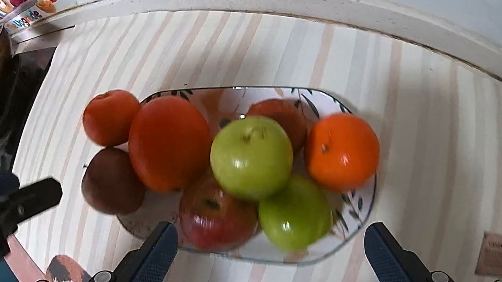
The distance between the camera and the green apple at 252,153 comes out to 15 cm.
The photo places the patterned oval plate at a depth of 25 cm.
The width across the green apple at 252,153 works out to 5 cm.
